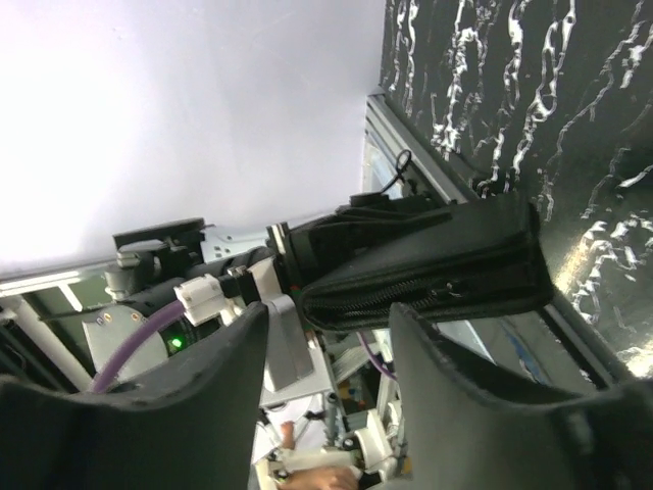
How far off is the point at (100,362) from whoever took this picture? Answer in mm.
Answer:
240
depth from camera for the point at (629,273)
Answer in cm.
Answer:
29.6
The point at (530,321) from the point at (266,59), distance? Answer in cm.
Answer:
57.1
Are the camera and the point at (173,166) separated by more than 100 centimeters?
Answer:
no
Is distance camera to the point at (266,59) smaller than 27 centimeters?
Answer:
no
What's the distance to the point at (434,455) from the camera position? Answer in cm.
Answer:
7.9
